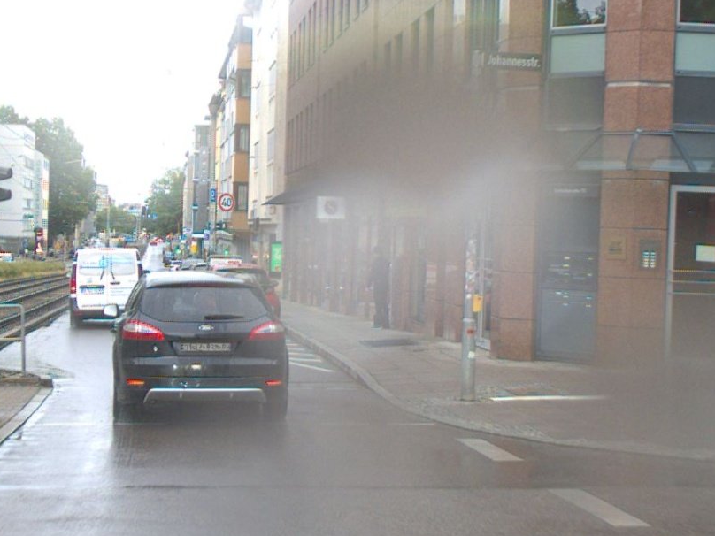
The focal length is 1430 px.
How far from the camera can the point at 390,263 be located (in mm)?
31301

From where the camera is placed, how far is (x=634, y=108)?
20239mm

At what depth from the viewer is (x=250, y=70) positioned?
79.6 metres

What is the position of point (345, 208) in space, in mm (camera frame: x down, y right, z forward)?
(-1551, -326, 39222)

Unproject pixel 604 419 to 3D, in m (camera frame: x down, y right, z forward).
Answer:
(1.44, 2.46, 14.40)

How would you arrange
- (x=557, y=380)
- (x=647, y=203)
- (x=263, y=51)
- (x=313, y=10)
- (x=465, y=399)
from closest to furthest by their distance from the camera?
(x=465, y=399)
(x=557, y=380)
(x=647, y=203)
(x=313, y=10)
(x=263, y=51)

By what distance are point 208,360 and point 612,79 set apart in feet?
30.4

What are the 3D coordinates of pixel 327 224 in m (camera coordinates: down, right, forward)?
(-1.32, -0.95, 44.85)

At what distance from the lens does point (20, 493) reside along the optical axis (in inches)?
383

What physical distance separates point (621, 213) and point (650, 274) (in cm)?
91

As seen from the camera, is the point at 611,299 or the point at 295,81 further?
the point at 295,81

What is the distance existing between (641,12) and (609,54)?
0.71 metres

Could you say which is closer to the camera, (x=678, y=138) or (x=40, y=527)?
(x=40, y=527)

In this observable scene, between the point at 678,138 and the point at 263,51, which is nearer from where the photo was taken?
the point at 678,138

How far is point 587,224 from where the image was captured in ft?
68.5

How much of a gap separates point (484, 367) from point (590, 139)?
339 cm

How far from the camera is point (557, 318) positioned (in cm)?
2115

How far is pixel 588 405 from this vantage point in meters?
15.7

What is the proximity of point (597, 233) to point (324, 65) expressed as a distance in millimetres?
26535

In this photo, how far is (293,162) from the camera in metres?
56.9

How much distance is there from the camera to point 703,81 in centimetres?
2049

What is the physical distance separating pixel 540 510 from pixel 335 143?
33585mm

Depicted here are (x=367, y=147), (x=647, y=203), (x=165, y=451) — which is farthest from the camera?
(x=367, y=147)
